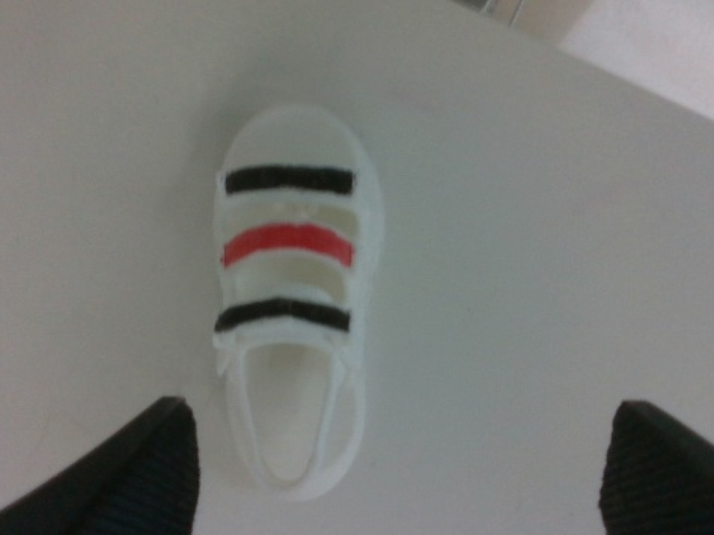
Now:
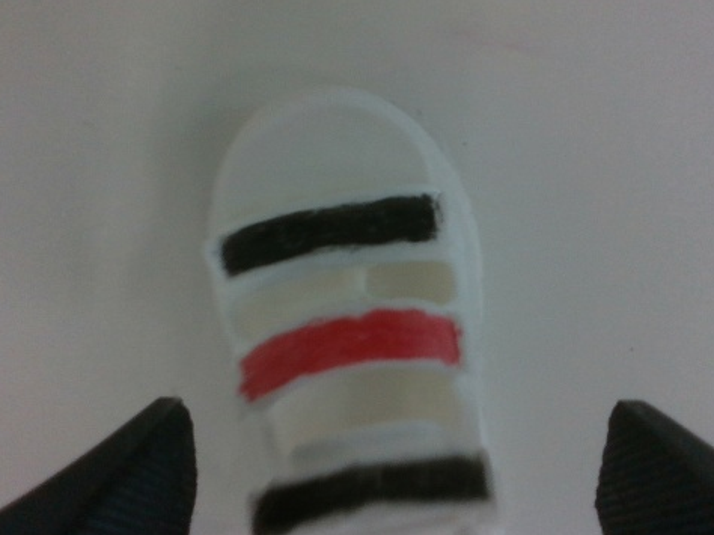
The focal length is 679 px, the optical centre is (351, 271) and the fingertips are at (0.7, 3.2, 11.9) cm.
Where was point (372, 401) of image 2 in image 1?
[295, 271]
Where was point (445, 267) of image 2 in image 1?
[353, 216]
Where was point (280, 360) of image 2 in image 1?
[247, 242]
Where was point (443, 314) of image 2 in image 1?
[347, 239]
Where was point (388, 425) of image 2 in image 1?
[302, 285]
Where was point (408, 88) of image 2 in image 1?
[359, 119]
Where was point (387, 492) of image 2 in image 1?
[294, 312]
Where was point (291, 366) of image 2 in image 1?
[253, 245]
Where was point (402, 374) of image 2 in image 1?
[316, 264]
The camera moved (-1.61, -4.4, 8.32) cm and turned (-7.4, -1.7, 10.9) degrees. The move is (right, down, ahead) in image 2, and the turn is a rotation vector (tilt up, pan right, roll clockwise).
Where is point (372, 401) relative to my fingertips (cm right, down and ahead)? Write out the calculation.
In image 1: (295, 271)
Lens distortion: small
With the camera's turn undone = (295, 271) rotated by (7.4, 1.7, -10.9) degrees = (307, 192)
Disparity in y = 192 - 401 = -209 px
Pixels from centre = 192 - 271 = -79 px
Depth = (focal length * move down - pixels from centre * move ahead) / disparity = (679 * (-4.4) - (-79) * 8.32) / (-209) = (-2987.6 - (-657.28)) / (-209) = -2330.32 / (-209) = 11.1 cm
Right of the camera = (x - centre x) * depth / focal length = (372 - 351) * 11.1 / 679 = 0.3 cm
Down from the camera = (y - centre y) * depth / focal length = (401 - 271) * 11.1 / 679 = 2.1 cm
From the fingertips = (right, down, depth) - fingertips = (0.3, 2.1, 11.1) - (0.7, 3.2, 11.9) = (-0.4, -1.1, -0.8) cm
Is that point where the fingertips would close? maybe
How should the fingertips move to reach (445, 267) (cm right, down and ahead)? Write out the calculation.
In image 1: (353, 216)
Lens distortion: small
With the camera's turn undone = (353, 216) rotated by (7.4, 1.7, -10.9) degrees = (354, 125)
Disparity in y = 125 - 267 = -142 px
Pixels from centre = 125 - 271 = -146 px
Depth = (focal length * move down - pixels from centre * move ahead) / disparity = (679 * (-4.4) - (-146) * 8.32) / (-142) = (-2987.6 - (-1214.72)) / (-142) = -1772.88 / (-142) = 12.5 cm
Right of the camera = (x - centre x) * depth / focal length = (445 - 351) * 12.5 / 679 = 1.7 cm
Down from the camera = (y - centre y) * depth / focal length = (267 - 271) * 12.5 / 679 = -0.1 cm
From the fingertips = (right, down, depth) - fingertips = (1.7, -0.1, 12.5) - (0.7, 3.2, 11.9) = (1.0, -3.3, 0.6) cm
Is that point where the fingertips would close? no
